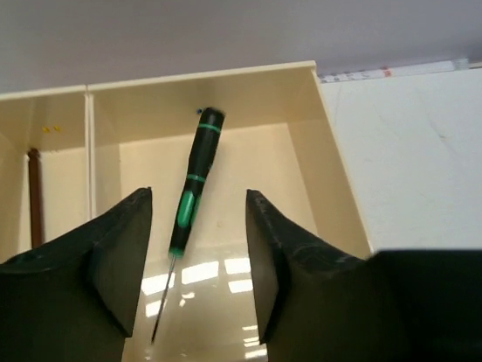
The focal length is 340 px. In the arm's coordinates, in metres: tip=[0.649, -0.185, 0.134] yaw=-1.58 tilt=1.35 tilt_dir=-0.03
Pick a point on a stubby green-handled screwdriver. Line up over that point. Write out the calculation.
Stubby green-handled screwdriver: pixel (208, 134)
Spot straight below the gripper: (195, 249)
Gap right in the picture: about 0.007 m
Gap up in the picture: about 0.066 m
Picture right, in the arm's axes = (cos(yaw), sin(yaw)) = (cos(-1.58), sin(-1.58)) = (-0.009, -1.000)
Picture up, in the arm's axes = (-sin(yaw), cos(yaw)) = (1.000, -0.009)
Move = gap right * picture right + gap up * picture up = 0.007 * (-0.009, -1.000) + 0.066 * (1.000, -0.009) = (0.066, -0.008) m
Target = tip + move = (0.649, -0.185) + (0.066, -0.008) = (0.715, -0.193) m
Length of the move = sqrt(0.066^2 + (-0.008)^2) = 0.066 m
Already lined up (within 0.02 m)? 0.066 >= 0.02, so no
